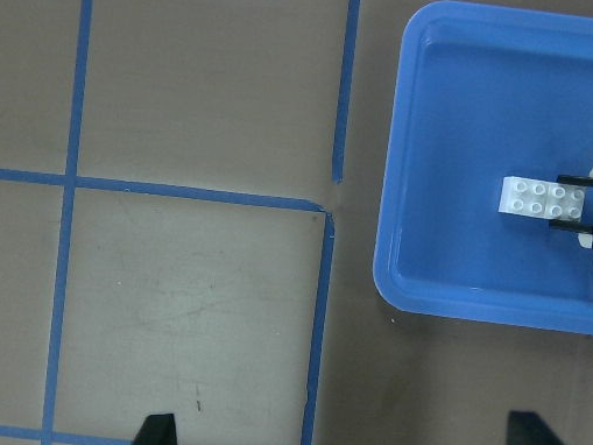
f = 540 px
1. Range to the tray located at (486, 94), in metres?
0.482
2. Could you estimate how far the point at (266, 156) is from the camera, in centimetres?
49.2
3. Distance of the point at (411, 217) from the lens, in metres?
0.487
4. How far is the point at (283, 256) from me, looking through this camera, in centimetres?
49.4
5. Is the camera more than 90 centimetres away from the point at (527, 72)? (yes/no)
No.
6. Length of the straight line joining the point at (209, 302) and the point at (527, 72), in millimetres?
355
